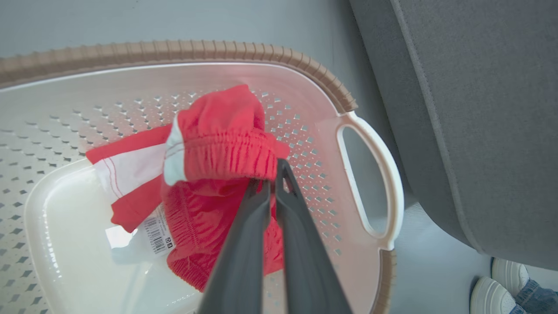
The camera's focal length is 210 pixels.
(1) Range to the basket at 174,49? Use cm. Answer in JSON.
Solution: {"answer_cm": 12.7}
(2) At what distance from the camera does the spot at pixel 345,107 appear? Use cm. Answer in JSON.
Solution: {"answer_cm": 17.0}
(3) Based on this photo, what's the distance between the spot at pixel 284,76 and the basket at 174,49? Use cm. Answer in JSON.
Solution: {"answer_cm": 8.0}
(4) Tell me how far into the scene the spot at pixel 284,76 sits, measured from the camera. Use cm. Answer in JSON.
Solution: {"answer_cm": 17.0}
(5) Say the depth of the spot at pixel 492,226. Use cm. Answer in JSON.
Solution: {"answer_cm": 24.7}
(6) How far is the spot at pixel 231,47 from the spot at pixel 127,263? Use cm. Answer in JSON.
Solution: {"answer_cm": 23.7}
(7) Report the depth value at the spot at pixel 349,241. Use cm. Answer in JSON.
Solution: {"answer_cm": 19.3}
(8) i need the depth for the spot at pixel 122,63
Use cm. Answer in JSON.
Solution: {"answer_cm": 12.1}
